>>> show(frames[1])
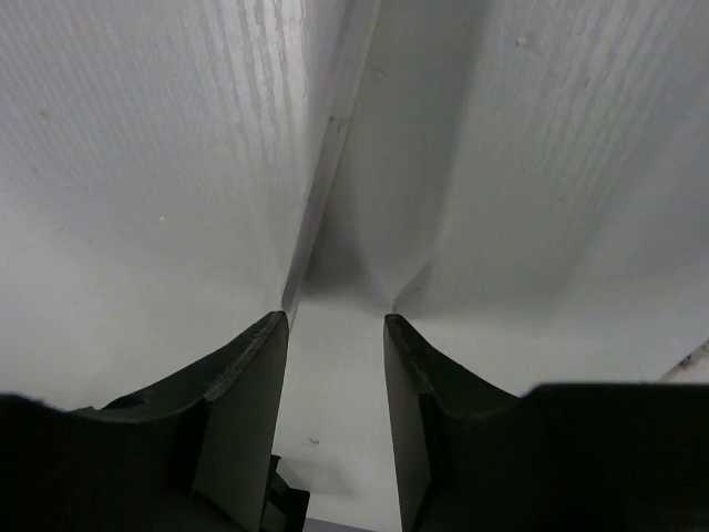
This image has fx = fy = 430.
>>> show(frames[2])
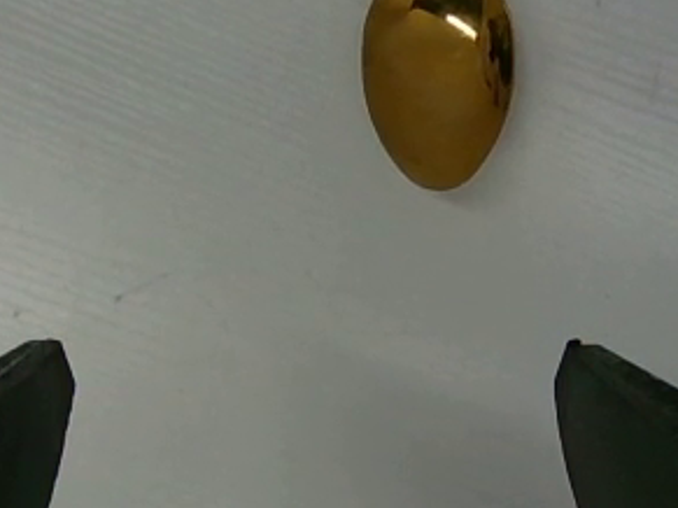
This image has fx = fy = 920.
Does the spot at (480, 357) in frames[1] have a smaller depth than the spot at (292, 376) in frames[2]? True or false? true
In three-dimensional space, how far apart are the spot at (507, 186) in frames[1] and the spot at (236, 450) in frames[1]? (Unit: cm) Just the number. 8.3
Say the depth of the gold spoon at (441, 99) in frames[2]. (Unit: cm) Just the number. 24.8
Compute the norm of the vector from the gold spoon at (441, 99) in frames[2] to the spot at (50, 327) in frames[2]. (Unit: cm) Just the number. 14.9
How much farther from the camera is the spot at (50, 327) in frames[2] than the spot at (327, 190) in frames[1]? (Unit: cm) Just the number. 18.6
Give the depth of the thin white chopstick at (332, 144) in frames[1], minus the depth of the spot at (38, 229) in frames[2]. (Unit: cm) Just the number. -18.9
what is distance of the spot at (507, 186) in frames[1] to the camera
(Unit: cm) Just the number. 10.2
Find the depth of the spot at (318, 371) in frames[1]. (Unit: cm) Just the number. 19.9
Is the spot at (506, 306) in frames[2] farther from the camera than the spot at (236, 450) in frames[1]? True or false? true
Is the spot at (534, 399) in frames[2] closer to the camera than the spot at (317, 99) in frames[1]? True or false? false
